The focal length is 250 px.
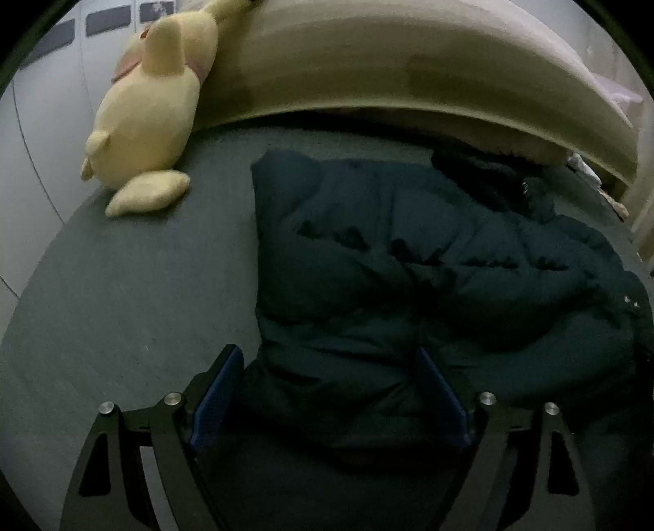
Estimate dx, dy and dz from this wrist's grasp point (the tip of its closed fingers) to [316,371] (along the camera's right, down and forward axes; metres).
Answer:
(-0.004, 0.004, -0.033)

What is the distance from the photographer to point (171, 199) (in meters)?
0.20

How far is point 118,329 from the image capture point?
0.426 ft

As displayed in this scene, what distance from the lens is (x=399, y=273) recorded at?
4.49 inches

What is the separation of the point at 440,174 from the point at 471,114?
0.20m

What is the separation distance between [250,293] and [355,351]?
0.08 m

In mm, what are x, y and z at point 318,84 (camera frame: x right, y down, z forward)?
(-13, -286, 289)

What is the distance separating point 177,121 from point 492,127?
0.48 m

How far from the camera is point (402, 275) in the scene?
4.49 inches

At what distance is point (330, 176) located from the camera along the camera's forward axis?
16.3cm

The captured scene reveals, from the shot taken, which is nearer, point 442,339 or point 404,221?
point 442,339

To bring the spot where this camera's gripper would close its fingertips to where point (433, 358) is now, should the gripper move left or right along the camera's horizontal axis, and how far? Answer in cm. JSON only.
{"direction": "right", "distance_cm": 4.4}

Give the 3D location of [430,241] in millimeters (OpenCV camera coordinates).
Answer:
(55, -19, 124)

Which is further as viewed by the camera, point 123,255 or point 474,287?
point 123,255

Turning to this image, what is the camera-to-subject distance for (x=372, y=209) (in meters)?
0.14

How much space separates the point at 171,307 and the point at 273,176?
111 millimetres

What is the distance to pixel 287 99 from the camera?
1.024ft

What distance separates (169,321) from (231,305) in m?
0.05

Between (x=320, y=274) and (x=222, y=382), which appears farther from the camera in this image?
(x=320, y=274)

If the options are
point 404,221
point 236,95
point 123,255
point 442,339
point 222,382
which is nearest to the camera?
point 222,382

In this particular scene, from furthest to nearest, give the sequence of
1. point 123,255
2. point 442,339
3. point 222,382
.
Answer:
point 123,255
point 442,339
point 222,382

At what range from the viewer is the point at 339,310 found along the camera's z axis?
11.2cm

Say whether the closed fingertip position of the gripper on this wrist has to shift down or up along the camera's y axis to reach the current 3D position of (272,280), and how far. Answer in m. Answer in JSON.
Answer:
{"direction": "up", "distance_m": 0.033}

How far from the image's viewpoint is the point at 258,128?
1.123 ft

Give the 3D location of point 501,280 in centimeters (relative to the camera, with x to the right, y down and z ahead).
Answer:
(8.7, 0.1, 10.3)

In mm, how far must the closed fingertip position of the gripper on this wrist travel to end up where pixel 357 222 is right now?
67

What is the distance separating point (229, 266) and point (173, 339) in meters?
0.07
